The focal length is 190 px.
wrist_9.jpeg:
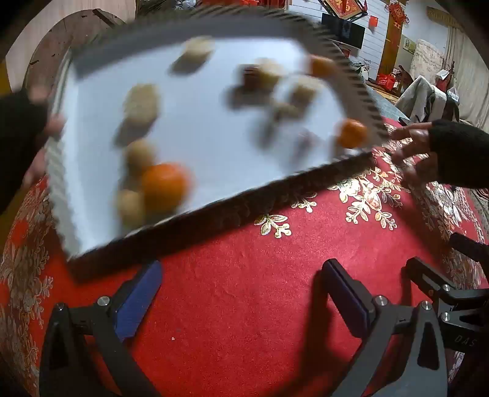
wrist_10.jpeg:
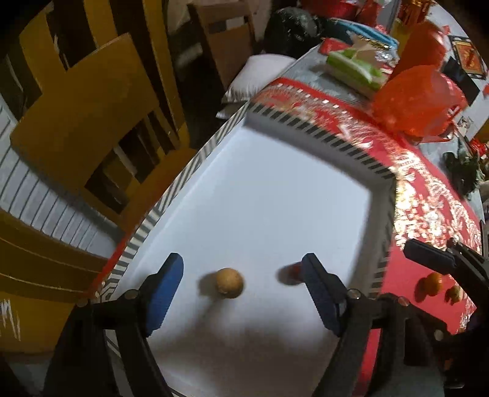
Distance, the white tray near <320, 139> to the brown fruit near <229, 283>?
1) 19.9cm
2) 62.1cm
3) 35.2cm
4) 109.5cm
1
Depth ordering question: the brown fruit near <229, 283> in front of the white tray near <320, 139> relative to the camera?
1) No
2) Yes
2
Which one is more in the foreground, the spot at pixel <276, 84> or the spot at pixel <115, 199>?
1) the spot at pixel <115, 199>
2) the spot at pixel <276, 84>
2
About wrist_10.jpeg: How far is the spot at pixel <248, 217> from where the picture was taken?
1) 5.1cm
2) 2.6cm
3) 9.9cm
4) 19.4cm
4
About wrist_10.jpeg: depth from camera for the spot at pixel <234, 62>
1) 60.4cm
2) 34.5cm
1
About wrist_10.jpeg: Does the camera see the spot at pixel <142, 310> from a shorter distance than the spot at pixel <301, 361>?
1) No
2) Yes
2
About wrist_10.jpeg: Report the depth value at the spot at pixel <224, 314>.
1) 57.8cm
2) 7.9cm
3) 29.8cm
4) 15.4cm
4
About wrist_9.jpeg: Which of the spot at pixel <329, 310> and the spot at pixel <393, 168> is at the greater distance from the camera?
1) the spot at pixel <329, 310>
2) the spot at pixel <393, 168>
2
